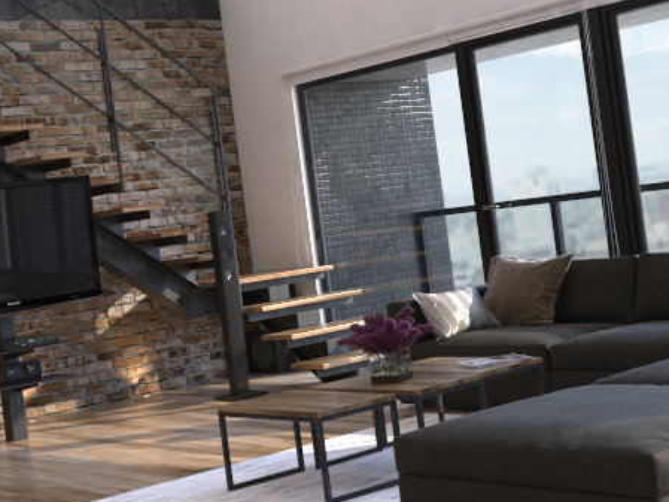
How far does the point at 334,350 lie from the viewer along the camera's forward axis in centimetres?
866

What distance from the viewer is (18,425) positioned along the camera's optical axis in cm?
770

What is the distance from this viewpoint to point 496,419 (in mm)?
4211

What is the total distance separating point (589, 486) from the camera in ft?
12.3

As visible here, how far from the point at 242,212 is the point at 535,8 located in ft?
10.2

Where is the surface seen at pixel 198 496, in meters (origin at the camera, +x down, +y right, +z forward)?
(1.00, -0.56, 5.41)

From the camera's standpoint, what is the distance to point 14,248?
7.59 metres

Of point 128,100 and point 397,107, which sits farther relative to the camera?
point 397,107

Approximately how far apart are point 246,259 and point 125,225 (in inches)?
42.9

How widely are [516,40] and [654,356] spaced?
269cm

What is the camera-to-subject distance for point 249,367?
9.88 metres

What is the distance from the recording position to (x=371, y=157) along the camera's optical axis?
8.97 m

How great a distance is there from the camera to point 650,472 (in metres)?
3.60

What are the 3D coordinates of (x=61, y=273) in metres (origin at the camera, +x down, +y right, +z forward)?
(0.13, -1.63, 7.80)

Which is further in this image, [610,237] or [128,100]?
[128,100]

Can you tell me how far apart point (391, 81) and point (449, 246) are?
1171mm

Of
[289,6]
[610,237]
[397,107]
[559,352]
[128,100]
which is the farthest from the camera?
[289,6]

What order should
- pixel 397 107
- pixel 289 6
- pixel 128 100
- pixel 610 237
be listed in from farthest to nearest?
1. pixel 289 6
2. pixel 397 107
3. pixel 128 100
4. pixel 610 237

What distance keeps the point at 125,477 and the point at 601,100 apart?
3.41 meters

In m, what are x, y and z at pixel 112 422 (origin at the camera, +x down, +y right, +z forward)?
(1.04, -1.35, 8.01)

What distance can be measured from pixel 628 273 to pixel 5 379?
351 centimetres

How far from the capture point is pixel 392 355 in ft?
18.2

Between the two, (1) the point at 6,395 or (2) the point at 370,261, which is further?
(2) the point at 370,261
